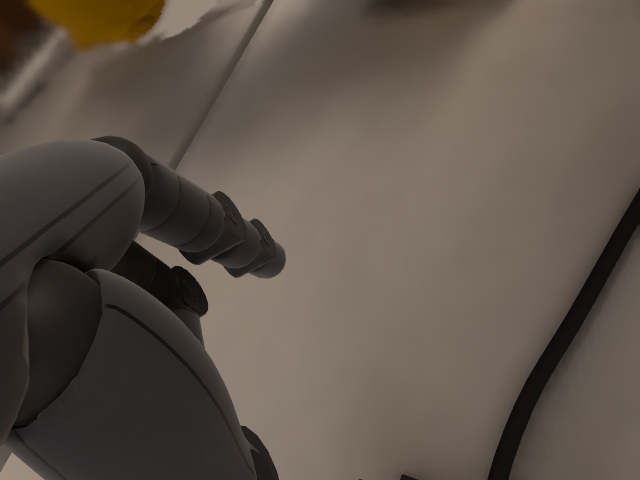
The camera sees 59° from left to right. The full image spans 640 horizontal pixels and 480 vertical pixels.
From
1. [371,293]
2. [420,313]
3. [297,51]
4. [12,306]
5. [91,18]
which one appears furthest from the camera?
[297,51]

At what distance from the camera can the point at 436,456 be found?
1.728 feet

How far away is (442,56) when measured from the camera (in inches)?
32.22

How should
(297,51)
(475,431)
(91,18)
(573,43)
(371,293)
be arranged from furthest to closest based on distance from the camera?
(297,51)
(91,18)
(573,43)
(371,293)
(475,431)

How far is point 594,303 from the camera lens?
20.94 inches

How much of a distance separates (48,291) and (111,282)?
0.010m

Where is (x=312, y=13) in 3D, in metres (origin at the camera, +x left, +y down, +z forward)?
(0.014, -0.420, 1.056)

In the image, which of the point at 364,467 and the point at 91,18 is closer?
the point at 364,467

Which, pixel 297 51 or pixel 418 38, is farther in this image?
pixel 297 51

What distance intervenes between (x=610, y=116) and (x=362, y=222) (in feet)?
1.003

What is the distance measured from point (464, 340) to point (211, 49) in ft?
2.461

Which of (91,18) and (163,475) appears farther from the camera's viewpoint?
(91,18)

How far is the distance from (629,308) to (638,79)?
283 mm

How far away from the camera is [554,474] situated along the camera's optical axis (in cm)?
47.4

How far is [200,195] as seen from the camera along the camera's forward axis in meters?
0.156

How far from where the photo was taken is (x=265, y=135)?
3.026 feet

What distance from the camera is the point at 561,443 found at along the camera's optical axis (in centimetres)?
48.3

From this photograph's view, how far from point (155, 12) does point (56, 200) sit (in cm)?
96.8

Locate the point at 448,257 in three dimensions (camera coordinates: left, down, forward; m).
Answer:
(-0.143, 0.020, 0.635)

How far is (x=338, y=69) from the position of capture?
0.923 meters

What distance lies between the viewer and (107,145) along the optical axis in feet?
0.405

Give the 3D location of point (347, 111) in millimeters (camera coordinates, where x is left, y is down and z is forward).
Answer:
(-41, -193, 855)

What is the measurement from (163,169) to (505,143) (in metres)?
0.607
